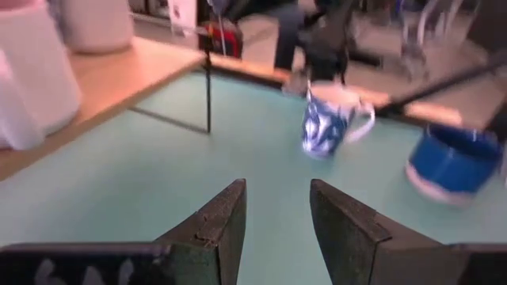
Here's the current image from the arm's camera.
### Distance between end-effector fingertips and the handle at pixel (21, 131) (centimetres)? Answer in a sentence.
The separation between the fingertips and the handle at pixel (21, 131) measures 15.0 cm.

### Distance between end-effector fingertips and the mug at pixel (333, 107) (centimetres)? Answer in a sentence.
The separation between the fingertips and the mug at pixel (333, 107) measures 31.5 cm.

